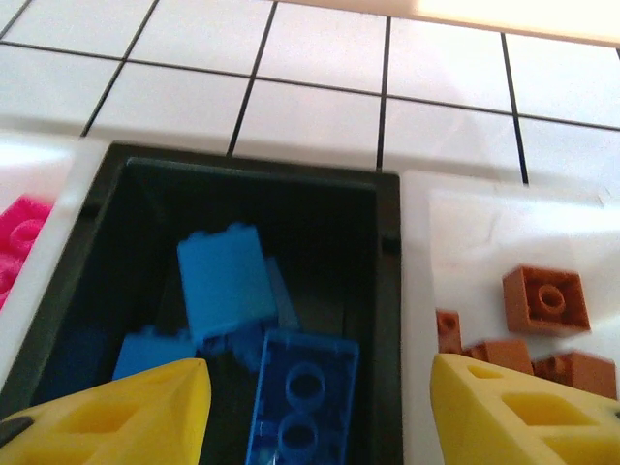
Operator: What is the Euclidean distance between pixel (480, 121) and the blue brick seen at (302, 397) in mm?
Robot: 243 mm
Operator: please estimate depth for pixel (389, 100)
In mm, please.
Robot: 285 mm
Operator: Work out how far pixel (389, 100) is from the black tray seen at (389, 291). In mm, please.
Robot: 197 mm
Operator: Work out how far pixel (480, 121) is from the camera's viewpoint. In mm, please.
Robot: 280 mm
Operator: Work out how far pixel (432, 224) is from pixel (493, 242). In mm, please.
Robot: 38 mm
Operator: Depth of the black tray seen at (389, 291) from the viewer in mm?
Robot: 133 mm
